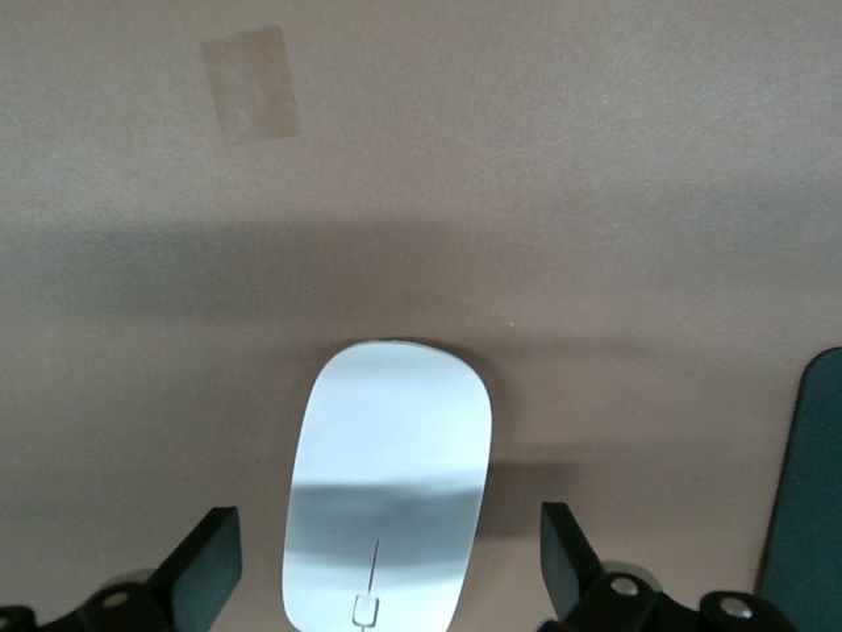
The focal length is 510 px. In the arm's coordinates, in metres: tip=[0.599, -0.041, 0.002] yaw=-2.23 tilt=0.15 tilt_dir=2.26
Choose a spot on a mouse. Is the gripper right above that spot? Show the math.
Mouse: at (388, 474)
Spot straight below the gripper: (393, 514)
Offset right in the image ≈ 0.000 m
Offset up in the image ≈ 0.018 m
Image right, in the arm's axes = (cos(yaw), sin(yaw)) = (cos(-2.23), sin(-2.23)) = (-0.612, -0.790)
Image up, in the arm's axes = (-sin(yaw), cos(yaw)) = (0.790, -0.612)
Move = offset right · image right + offset up · image up = 0.000 · (-0.612, -0.790) + 0.018 · (0.790, -0.612) = (0.014, -0.011) m
Goal = tip + move = (0.599, -0.041) + (0.014, -0.011) = (0.613, -0.052) m
Distance to move = √(0.014² + (-0.011)²) = 0.018 m
Lined up (within 0.02 m)? 0.018 < 0.02, so yes
